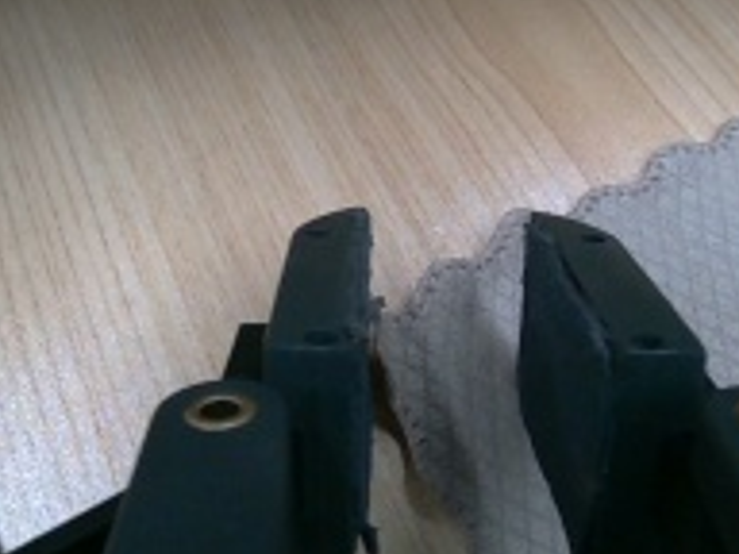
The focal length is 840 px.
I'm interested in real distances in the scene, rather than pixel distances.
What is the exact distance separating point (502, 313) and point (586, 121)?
0.126ft

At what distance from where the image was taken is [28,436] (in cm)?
10.6

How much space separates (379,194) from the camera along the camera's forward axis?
0.411 ft

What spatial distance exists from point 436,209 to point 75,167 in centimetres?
5.5

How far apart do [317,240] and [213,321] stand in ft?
0.097

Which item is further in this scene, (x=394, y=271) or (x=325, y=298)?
(x=394, y=271)

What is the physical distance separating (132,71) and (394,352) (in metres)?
0.064

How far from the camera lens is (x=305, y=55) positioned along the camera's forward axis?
0.453 ft

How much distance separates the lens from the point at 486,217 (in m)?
0.124

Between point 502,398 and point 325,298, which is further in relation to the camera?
point 502,398

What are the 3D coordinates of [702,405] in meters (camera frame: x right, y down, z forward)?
(0.028, 0.011, 0.070)

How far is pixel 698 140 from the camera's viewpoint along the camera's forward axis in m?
0.132

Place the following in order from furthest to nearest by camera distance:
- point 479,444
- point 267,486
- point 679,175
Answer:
point 679,175 > point 479,444 > point 267,486

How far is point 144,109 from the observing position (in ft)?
0.432

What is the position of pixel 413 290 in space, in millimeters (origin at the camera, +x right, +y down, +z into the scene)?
(6, 2, 117)

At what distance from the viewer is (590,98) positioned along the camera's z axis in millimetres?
135

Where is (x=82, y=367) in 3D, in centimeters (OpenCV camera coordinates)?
(-3.8, 1.2, 11.1)

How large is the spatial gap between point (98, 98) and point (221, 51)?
0.84 inches

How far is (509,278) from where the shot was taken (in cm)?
11.9

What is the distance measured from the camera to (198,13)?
142 millimetres

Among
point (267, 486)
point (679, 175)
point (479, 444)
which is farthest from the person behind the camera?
point (679, 175)

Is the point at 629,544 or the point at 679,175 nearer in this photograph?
the point at 629,544
